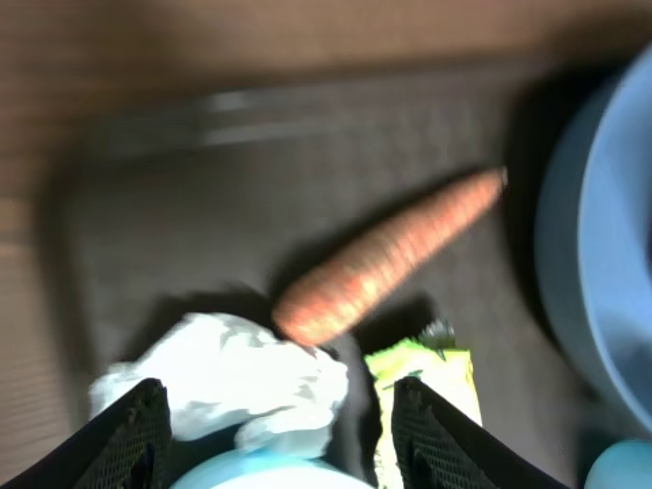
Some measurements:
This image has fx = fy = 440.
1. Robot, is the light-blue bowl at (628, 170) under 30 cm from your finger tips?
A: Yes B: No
A
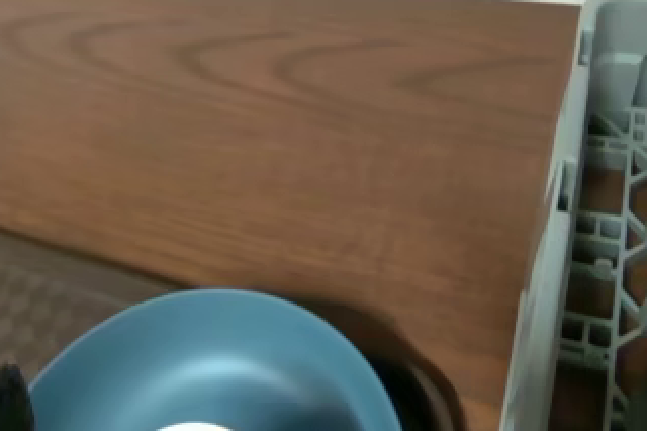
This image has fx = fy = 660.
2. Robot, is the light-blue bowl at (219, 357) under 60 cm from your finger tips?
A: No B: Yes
B
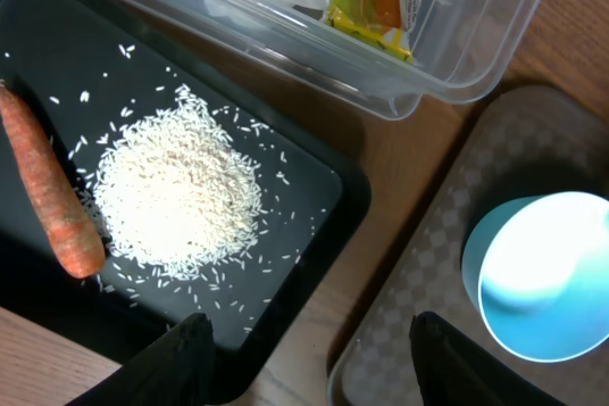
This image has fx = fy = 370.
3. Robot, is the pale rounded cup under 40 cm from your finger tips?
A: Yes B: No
A
